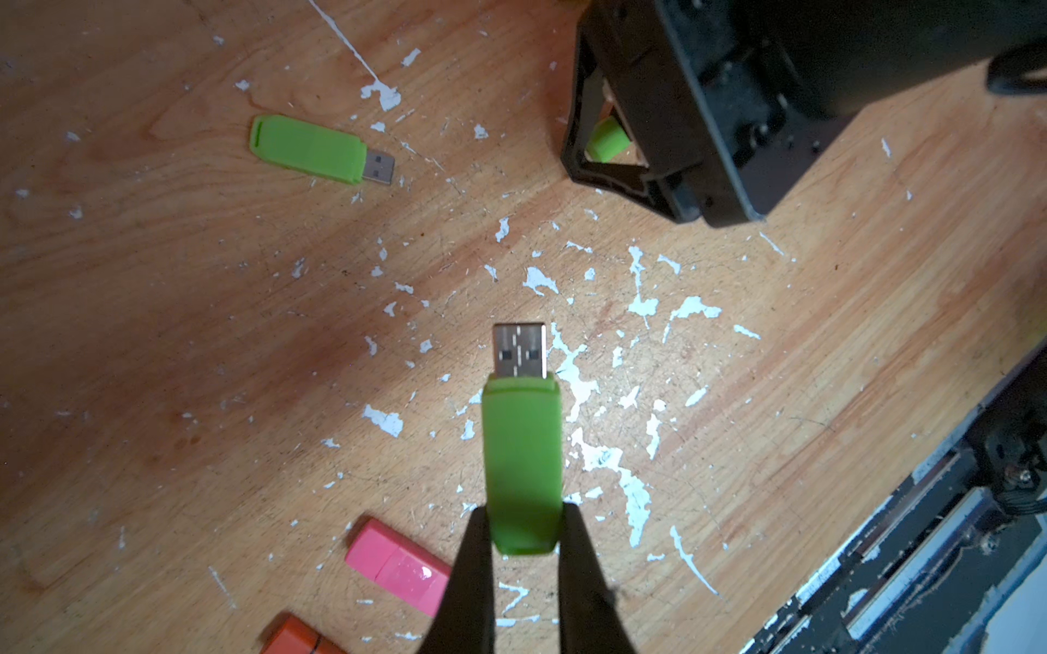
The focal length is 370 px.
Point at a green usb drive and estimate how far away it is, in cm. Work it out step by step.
Position in the image: (524, 454)
Endpoints: (520, 322), (524, 555)
Apparent size = sqrt((524 - 520)^2 + (555 - 322)^2) = 233 px
Actual size: about 5.2 cm
Depth = focal length * actual size / apparent size = 370 * 5.2 / 233 = 8.3 cm
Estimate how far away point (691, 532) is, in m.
0.207
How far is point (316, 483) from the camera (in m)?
0.164
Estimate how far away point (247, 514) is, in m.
0.158
